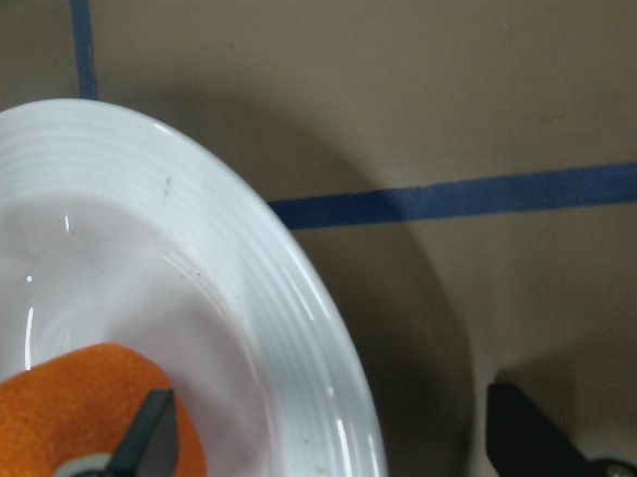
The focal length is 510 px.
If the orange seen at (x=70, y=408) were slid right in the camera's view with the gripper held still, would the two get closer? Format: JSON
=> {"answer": "yes"}
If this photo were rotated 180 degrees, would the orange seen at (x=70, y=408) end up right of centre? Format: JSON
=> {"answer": "yes"}
